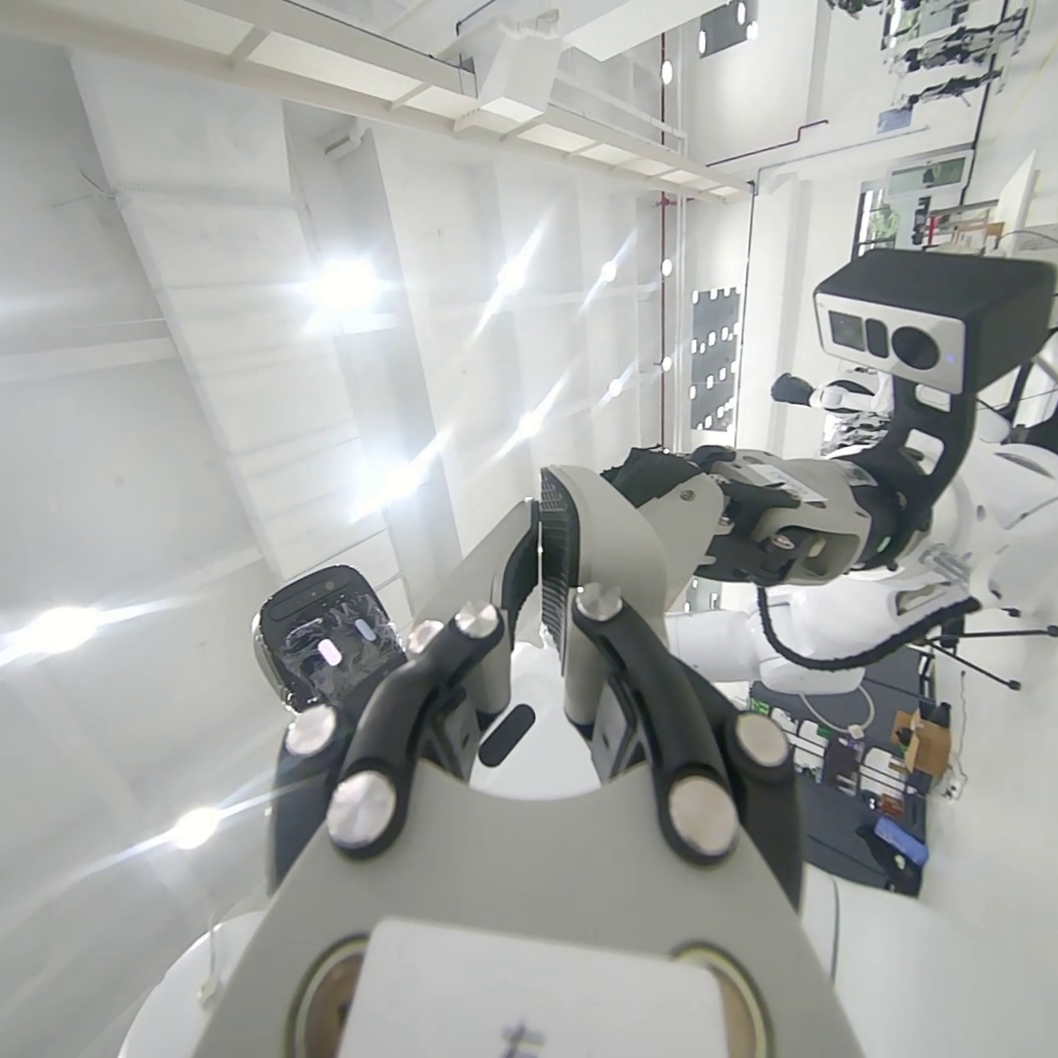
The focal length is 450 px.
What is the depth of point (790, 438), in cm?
687.9
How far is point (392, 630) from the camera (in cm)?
62.2
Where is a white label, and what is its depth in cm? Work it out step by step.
Location: (438, 990)
Edges: (358, 988), (717, 988)
Apparent size = 717 - 358 = 359 px
Actual size ≈ 3.6 cm
Depth = focal length · actual size / apparent size = 450 · 3.6 / 359 = 4.5 cm
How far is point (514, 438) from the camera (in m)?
6.26
